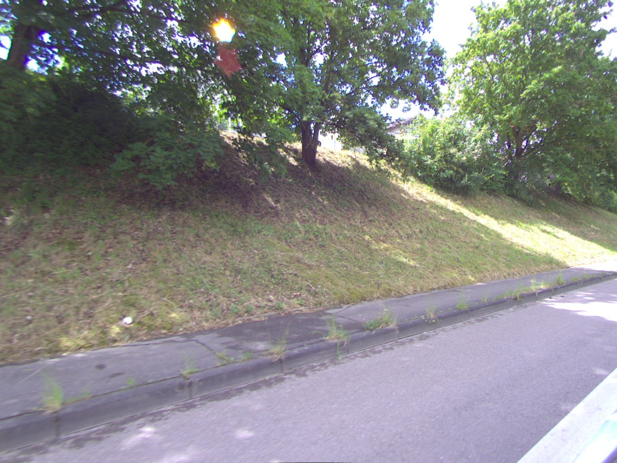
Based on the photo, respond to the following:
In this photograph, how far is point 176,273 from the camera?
610 centimetres

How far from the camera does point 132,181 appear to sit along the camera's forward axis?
29.6ft

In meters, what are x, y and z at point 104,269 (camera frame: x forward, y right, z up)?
(5.72, -3.02, -0.54)

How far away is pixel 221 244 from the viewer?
775cm

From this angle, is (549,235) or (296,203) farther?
(549,235)

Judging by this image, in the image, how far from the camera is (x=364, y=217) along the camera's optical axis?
493 inches

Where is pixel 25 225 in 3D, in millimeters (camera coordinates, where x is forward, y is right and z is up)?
(6424, -4691, 102)

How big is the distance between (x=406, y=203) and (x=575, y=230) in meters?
13.5

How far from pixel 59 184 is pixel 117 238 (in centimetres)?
218

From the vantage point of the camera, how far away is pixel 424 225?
535 inches

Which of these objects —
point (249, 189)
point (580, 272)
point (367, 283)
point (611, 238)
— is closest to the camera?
point (367, 283)

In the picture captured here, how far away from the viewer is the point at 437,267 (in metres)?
9.77

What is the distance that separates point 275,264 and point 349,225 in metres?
4.61

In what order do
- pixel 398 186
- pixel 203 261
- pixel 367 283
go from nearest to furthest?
pixel 203 261 → pixel 367 283 → pixel 398 186

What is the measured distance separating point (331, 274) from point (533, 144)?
105ft

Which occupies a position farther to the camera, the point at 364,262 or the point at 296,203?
the point at 296,203

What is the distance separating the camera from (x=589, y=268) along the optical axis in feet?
43.3

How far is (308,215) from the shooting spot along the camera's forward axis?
11.2 meters

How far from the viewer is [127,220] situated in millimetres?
7393

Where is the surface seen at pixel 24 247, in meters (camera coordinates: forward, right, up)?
(5.95, -4.35, -0.23)

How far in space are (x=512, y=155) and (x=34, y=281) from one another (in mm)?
29357

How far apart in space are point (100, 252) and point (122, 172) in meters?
3.59

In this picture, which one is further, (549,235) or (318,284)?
(549,235)
